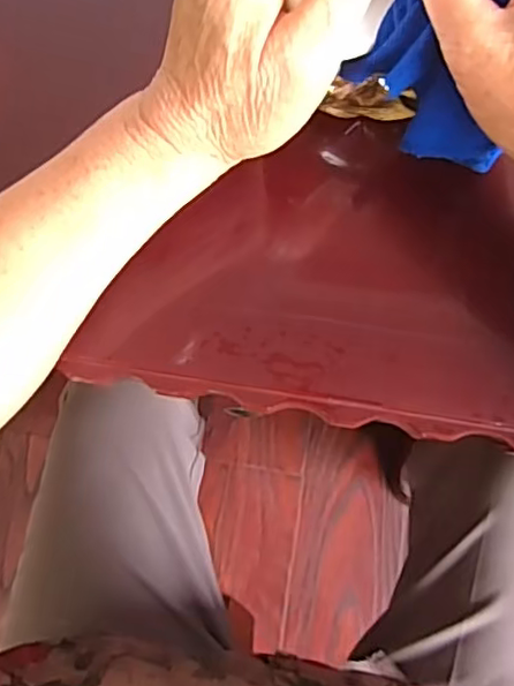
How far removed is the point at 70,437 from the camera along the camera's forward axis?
0.587 metres

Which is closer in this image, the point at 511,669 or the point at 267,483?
the point at 511,669

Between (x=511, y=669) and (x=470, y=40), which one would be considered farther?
(x=511, y=669)

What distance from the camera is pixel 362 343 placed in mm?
316

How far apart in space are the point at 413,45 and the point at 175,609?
0.466 m

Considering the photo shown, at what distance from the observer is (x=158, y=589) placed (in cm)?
57.1

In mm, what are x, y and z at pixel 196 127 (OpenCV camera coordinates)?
(-22, -79, 245)

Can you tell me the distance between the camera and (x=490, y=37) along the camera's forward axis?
0.221 metres

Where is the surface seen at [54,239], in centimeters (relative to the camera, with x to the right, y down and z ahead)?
(-7.7, -4.0, 26.0)

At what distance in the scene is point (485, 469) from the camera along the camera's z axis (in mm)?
590

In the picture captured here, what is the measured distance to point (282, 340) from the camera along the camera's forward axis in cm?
31.7

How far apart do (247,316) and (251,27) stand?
13.8 centimetres

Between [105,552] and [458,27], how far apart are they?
0.471 metres

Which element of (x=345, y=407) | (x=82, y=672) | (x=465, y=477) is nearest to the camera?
(x=345, y=407)

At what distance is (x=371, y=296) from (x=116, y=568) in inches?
13.45

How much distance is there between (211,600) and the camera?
0.595 m

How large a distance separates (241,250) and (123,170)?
13.6 centimetres

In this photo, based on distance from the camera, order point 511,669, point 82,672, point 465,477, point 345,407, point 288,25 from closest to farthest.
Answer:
1. point 288,25
2. point 345,407
3. point 82,672
4. point 511,669
5. point 465,477

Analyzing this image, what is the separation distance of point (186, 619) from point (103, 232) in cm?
39.8

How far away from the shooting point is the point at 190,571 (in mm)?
589

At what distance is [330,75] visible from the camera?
229mm

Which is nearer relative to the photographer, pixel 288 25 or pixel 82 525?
pixel 288 25

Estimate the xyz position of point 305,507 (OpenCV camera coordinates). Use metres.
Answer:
(0.070, 0.227, 1.032)
